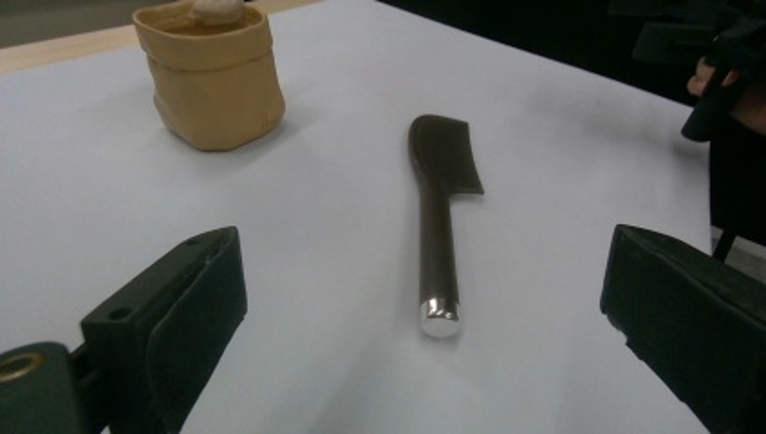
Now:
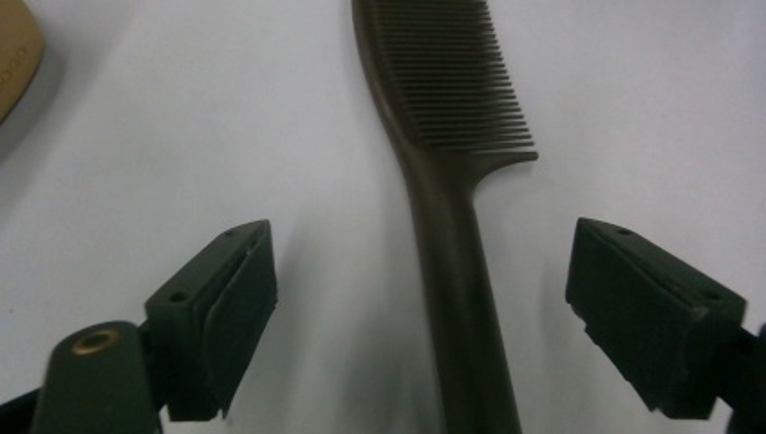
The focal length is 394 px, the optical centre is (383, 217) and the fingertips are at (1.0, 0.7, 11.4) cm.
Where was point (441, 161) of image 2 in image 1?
[435, 179]
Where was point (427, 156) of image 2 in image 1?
[429, 176]
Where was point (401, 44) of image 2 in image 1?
[426, 135]
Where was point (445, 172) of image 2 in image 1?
[437, 183]
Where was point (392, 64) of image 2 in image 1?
[421, 141]
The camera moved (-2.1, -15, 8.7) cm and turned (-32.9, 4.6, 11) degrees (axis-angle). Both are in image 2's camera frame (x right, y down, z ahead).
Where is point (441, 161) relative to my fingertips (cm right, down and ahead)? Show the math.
Match in image 1: (435, 179)
Lens distortion: small
Corrected for the turn = (435, 179) rotated by (32.9, -4.6, -11) degrees = (376, -102)
Parallax in y = -102 − 161 = -263 px
Pixels from centre = -102 − 217 = -319 px
Depth = (focal length × move down − pixels from centre × move ahead) ÷ parallax = (394 × (-15) − (-319) × 8.7) ÷ (-263) = (-5910 − (-2775.3)) ÷ (-263) = -3134.7 ÷ (-263) = 11.9 cm
Right of the camera = (x − centre x) × depth ÷ focal length = (441 − 383) × 11.9 ÷ 394 = 1.8 cm
Down from the camera = (y − centre y) × depth ÷ focal length = (161 − 217) × 11.9 ÷ 394 = -1.7 cm
From the fingertips = (right, down, depth) − fingertips = (1.8, -1.7, 11.9) − (1.0, 0.7, 11.4) = (0.8, -2.4, 0.5) cm
Between the fingers? no
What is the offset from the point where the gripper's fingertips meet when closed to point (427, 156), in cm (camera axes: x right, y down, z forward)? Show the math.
Match in image 1: (429, 176)
Lens distortion: small
Corrected for the turn = (429, 176) rotated by (32.9, -4.6, -11) degrees = (367, -106)
Parallax in y = -106 − 156 = -262 px
Pixels from centre = -106 − 217 = -323 px
Depth = (focal length × move down − pixels from centre × move ahead) ÷ parallax = (394 × (-15) − (-323) × 8.7) ÷ (-262) = (-5910 − (-2810.1)) ÷ (-262) = -3099.9 ÷ (-262) = 11.8 cm
Right of the camera = (x − centre x) × depth ÷ focal length = (427 − 383) × 11.8 ÷ 394 = 1.3 cm
Down from the camera = (y − centre y) × depth ÷ focal length = (156 − 217) × 11.8 ÷ 394 = -1.8 cm
From the fingertips = (right, down, depth) − fingertips = (1.3, -1.8, 11.8) − (1.0, 0.7, 11.4) = (0.3, -2.5, 0.4) cm
Between the fingers? no
